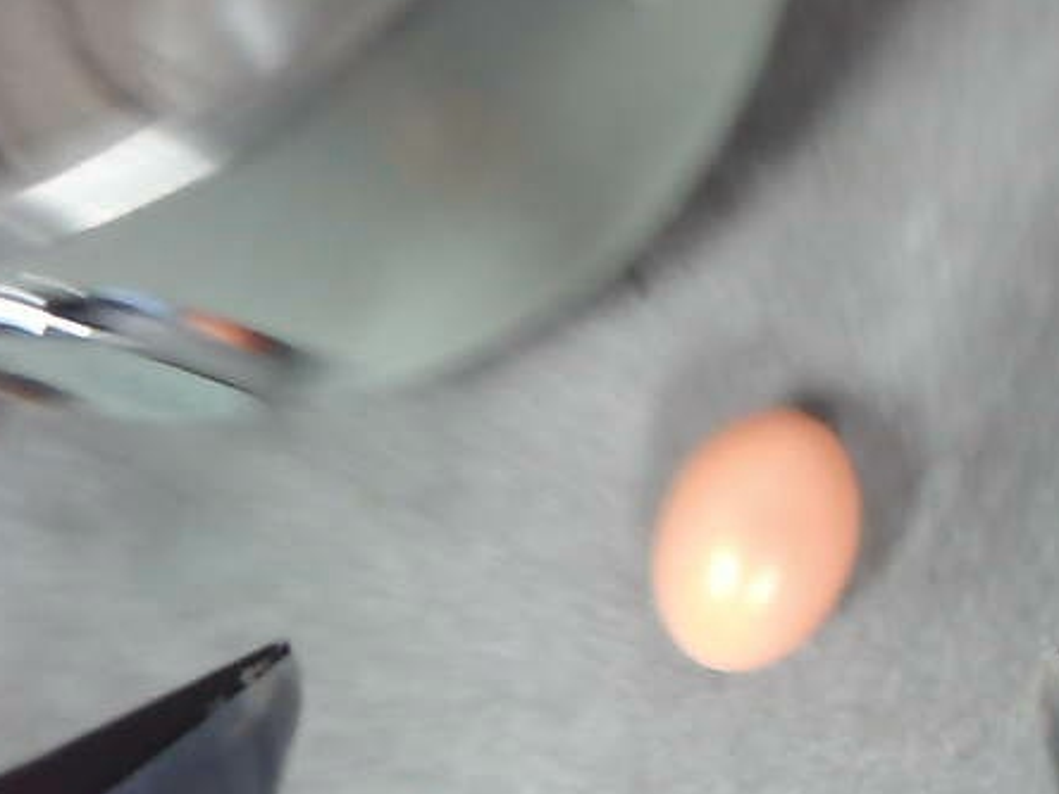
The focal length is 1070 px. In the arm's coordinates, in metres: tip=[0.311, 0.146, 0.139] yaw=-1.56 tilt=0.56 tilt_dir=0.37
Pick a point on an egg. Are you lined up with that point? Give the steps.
Egg: pixel (757, 537)
Going straight down, the gripper lands at: (789, 656)
Offset right in the picture ≈ -0.006 m
Offset up in the picture ≈ 0.025 m
Picture right, in the arm's axes = (cos(yaw), sin(yaw)) = (cos(-1.56), sin(-1.56)) = (0.011, -1.000)
Picture up, in the arm's axes = (-sin(yaw), cos(yaw)) = (1.000, 0.011)
Move = offset right × picture right + offset up × picture up = -0.006 × (0.011, -1.000) + 0.025 × (1.000, 0.011) = (0.025, 0.006) m
New position = tip + move = (0.311, 0.146) + (0.025, 0.006) = (0.336, 0.152) m
Length of the move = √(0.025² + 0.006²) = 0.026 m
Lined up (within 0.02 m)? 0.026 ≥ 0.02, so no
